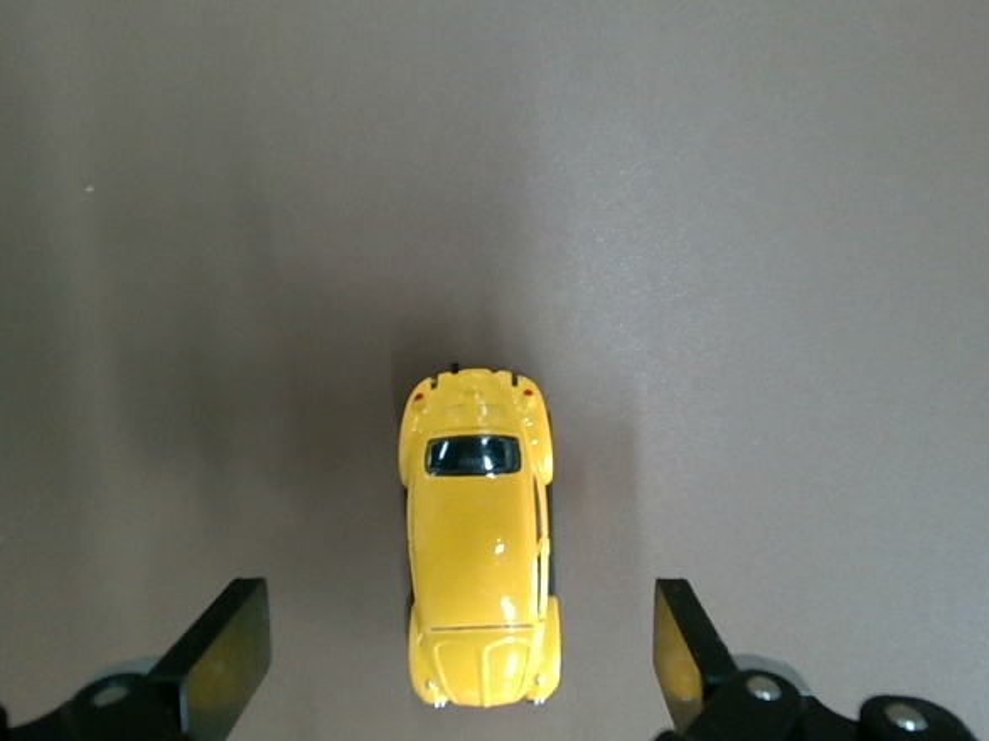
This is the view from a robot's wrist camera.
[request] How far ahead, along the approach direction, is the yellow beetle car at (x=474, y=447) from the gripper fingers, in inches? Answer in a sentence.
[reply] Measured along the approach axis, the fingertips are short of the yellow beetle car at (x=474, y=447) by 1.0 in.
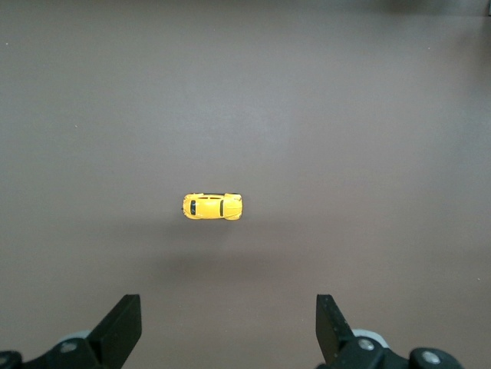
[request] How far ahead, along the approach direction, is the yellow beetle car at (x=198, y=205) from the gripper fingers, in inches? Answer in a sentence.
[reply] Measured along the approach axis, the fingertips are short of the yellow beetle car at (x=198, y=205) by 14.2 in.
